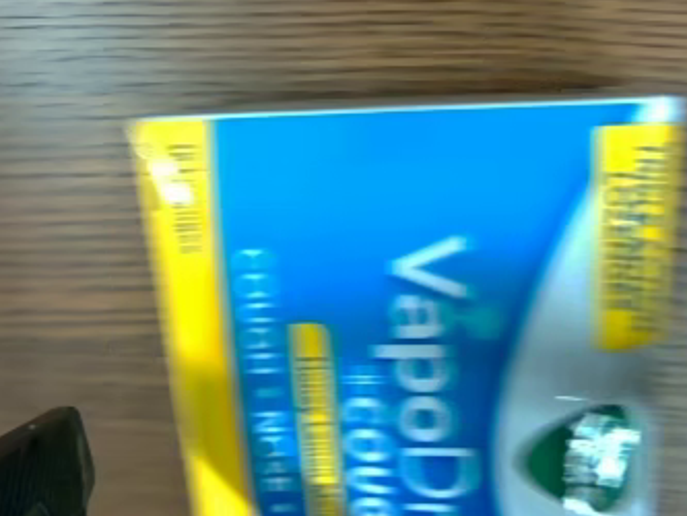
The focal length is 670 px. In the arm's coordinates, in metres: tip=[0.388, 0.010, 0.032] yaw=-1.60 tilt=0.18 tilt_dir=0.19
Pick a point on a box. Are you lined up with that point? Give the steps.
Box: pixel (413, 252)
Going straight down, the gripper lands at: (428, 406)
Offset right in the image ≈ -0.002 m
Offset up in the image ≈ 0.025 m
Image right, in the arm's axes = (cos(yaw), sin(yaw)) = (cos(-1.60), sin(-1.60)) = (-0.029, -1.000)
Image up, in the arm's axes = (-sin(yaw), cos(yaw)) = (1.000, -0.029)
Move = offset right · image right + offset up · image up = -0.002 · (-0.029, -1.000) + 0.025 · (1.000, -0.029) = (0.025, 0.001) m
Goal = tip + move = (0.388, 0.010) + (0.025, 0.001) = (0.413, 0.011) m
Distance to move = √(0.025² + 0.001²) = 0.025 m
Lined up (within 0.02 m)? 0.025 ≥ 0.02, so no
